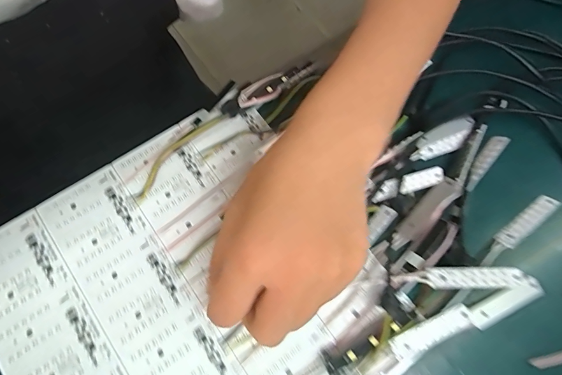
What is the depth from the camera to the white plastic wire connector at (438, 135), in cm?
29.4
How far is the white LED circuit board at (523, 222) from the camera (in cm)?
27.8
